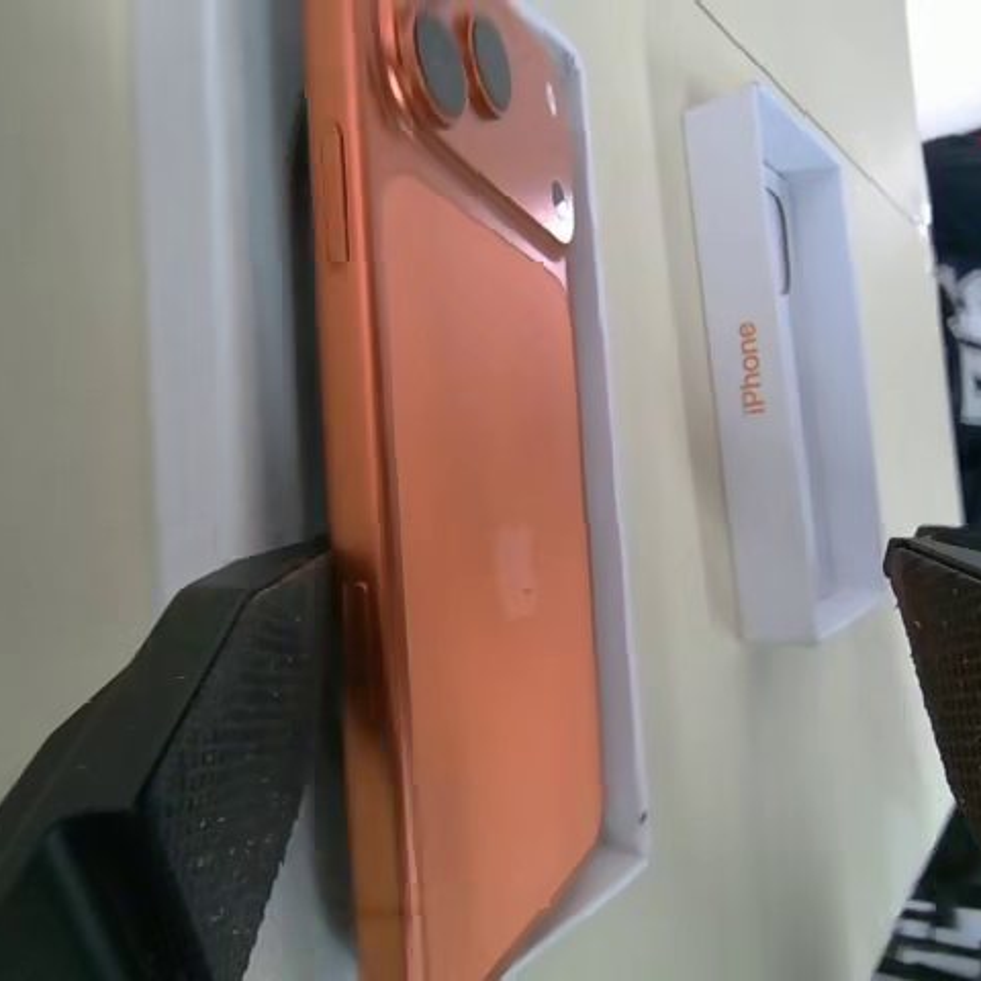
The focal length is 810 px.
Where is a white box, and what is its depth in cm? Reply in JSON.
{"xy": [832, 581], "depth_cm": 34.0}
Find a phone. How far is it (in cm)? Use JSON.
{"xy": [442, 137], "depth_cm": 11.5}
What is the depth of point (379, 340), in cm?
9.9
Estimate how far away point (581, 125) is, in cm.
17.9
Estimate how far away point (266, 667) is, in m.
0.075
